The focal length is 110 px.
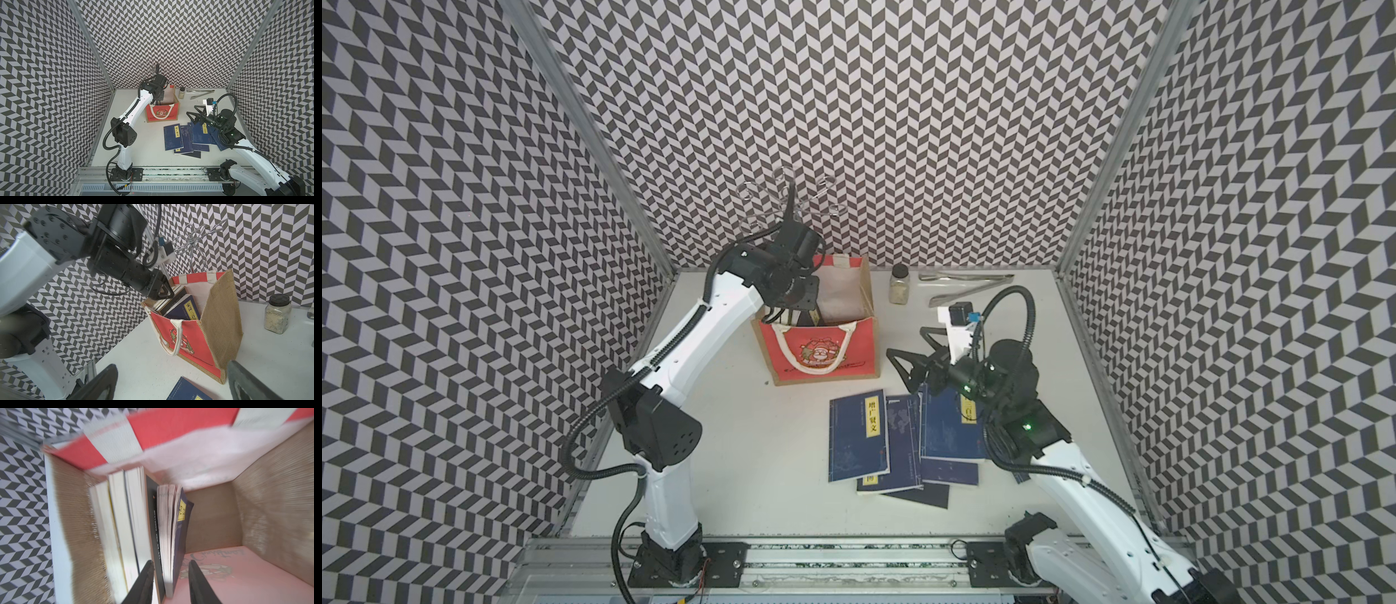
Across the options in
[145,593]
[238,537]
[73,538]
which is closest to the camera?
[145,593]

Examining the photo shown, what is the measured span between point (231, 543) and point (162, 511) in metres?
0.235

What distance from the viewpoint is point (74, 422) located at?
0.396 meters

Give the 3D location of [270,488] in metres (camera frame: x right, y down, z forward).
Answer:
(0.163, -0.023, 0.157)

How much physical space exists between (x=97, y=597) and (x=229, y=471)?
0.836ft

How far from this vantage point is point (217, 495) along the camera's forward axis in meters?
0.280

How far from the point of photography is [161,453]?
0.124 metres

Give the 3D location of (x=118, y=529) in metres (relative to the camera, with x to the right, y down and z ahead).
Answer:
(-0.040, 0.024, 0.122)

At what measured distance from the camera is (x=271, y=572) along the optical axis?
15.5cm

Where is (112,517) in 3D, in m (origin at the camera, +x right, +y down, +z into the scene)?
(-0.048, 0.012, 0.125)

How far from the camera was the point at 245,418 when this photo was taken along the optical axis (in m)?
0.090

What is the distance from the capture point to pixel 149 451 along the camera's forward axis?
0.388 ft

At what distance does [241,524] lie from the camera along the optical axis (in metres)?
0.261

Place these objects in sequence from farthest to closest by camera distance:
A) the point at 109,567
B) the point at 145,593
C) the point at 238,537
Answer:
the point at 238,537 → the point at 109,567 → the point at 145,593

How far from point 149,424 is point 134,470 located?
0.138 feet

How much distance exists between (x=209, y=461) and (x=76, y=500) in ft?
0.541

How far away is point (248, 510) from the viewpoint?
0.228 meters

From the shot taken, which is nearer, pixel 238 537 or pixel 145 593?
pixel 145 593

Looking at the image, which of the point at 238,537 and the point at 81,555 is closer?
the point at 81,555

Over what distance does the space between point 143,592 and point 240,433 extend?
14.8cm

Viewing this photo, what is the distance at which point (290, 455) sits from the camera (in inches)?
4.80

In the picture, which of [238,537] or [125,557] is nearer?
[125,557]

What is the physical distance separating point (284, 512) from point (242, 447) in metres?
0.096
